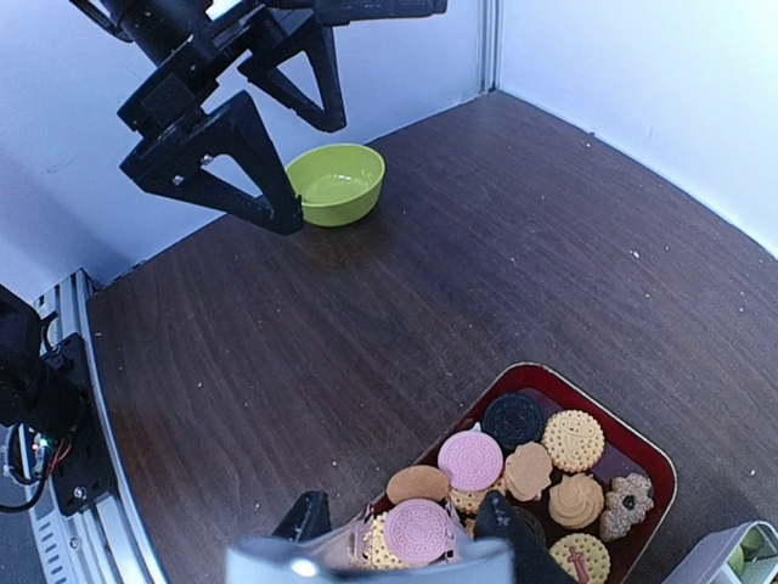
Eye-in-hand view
**Question:** If the flower-shaped cookie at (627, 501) were pushed a little toward the left edge of the frame, would it get farther from the centre?
**Answer:** no

**Question:** Where should a text box go to avoid covering the red tray at (630, 453), left or right?
**Answer:** left

**Question:** If the image centre were the origin and the x-axis pointed right, would the red tray at (630, 453)'s x value be positive or negative?
**Answer:** positive

**Question:** Reading the camera's view from left to right, is the gripper reached after the flower-shaped cookie?
**Answer:** no

